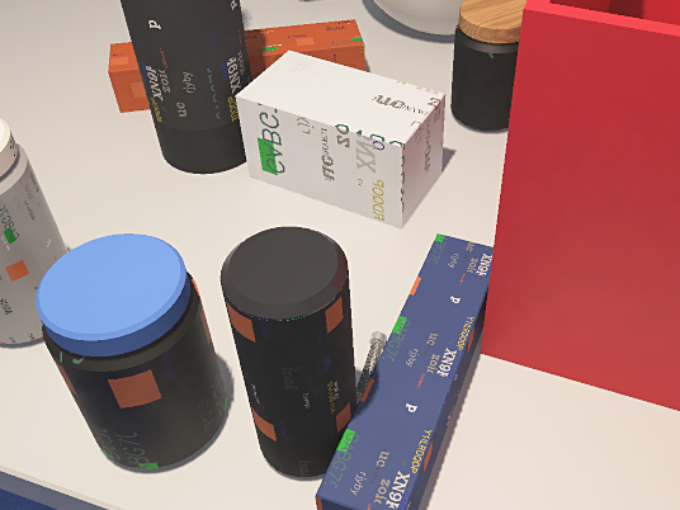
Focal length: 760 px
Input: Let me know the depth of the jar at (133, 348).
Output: Depth: 33.7 cm.
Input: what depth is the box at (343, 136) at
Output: Depth: 49.2 cm.
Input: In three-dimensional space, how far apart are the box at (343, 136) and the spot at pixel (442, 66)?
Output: ~21.6 cm
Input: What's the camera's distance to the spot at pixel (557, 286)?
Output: It's about 38.1 cm away.
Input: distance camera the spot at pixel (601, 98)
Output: 29.9 cm, roughly.
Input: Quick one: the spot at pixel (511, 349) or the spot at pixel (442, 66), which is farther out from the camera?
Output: The spot at pixel (442, 66), by depth.
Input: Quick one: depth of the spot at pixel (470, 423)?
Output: The spot at pixel (470, 423) sits about 41.2 cm away.
